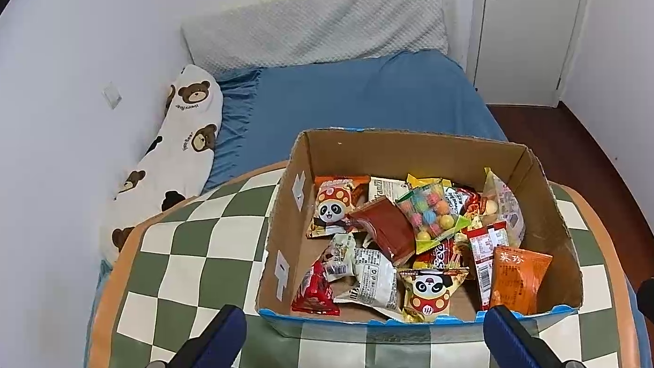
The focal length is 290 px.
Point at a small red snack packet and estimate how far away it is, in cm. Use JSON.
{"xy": [315, 294], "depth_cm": 30.2}
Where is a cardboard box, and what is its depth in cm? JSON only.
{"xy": [321, 151], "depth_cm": 40.1}
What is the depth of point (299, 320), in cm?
24.8
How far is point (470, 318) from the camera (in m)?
0.333
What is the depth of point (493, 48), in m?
1.506
